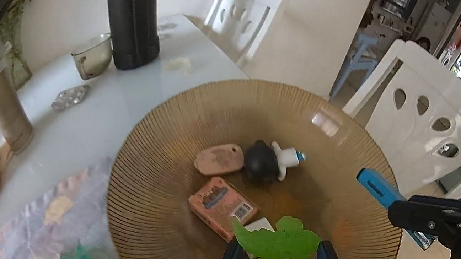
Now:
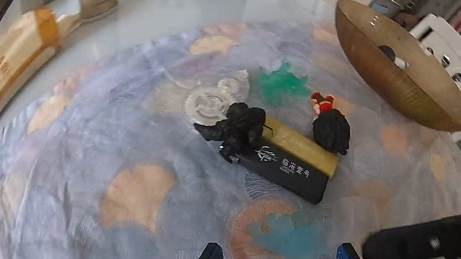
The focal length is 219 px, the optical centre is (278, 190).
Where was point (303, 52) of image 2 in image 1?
hidden
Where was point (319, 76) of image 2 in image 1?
hidden
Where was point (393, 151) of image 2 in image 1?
out of view
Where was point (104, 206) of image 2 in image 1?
out of view
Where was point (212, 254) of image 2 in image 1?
on the gripper
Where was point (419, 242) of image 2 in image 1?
on the gripper
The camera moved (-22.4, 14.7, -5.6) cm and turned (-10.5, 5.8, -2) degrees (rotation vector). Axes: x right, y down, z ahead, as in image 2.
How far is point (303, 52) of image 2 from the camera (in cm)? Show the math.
Match in image 1: hidden, so can't triangulate
Estimated depth ≈ 23.5 cm
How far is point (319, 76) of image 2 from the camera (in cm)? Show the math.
Match in image 1: hidden, so can't triangulate
Estimated depth ≈ 22.3 cm
